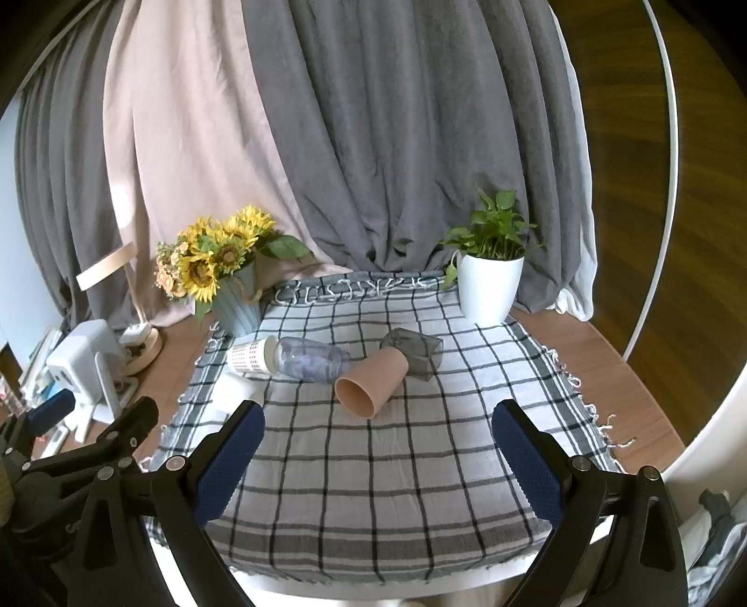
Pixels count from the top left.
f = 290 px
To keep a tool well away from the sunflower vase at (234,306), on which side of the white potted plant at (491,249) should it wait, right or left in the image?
Right.

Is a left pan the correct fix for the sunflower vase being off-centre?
Yes.

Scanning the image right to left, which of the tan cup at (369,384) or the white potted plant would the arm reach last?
The tan cup.

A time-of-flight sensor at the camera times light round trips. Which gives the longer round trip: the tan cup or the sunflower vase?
The sunflower vase.

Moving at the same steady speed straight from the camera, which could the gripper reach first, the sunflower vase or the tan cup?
The tan cup.

